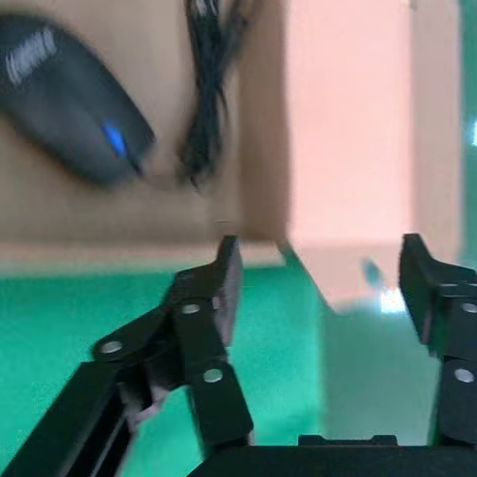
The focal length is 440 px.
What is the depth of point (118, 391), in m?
0.093
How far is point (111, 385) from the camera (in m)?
0.091
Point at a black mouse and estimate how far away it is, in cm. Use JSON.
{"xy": [44, 79], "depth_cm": 19.9}
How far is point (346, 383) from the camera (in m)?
0.359
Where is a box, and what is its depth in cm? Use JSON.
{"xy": [327, 143], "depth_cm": 28.8}
